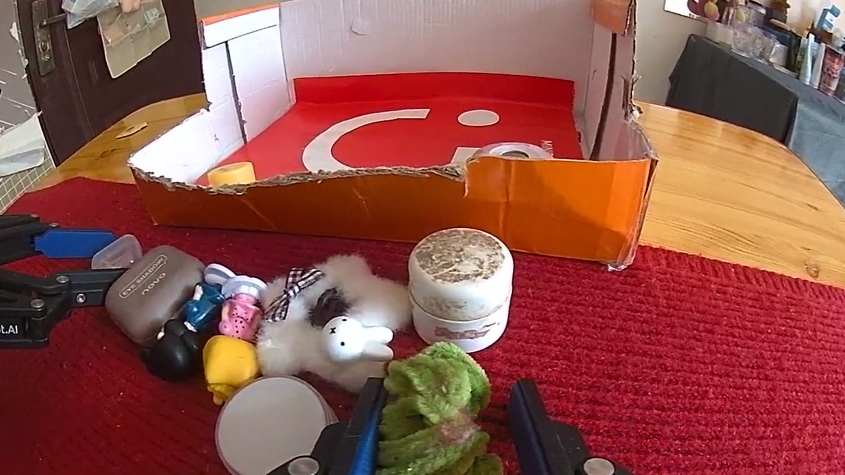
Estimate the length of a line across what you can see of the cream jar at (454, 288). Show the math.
Real size: about 3.3 cm
Edges: (408, 285), (512, 294)
Apparent size = sqrt((512 - 408)^2 + (294 - 285)^2) = 104 px
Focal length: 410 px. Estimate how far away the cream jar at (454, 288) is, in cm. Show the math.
Depth = focal length * real size / apparent size = 410 * 3.3 / 104 = 13.0 cm
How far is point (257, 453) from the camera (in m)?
0.100
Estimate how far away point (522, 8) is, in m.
0.258
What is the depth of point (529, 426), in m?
0.091
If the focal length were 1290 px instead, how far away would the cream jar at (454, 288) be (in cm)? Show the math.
Depth = focal length * real size / apparent size = 1290 * 3.3 / 104 = 40.9 cm
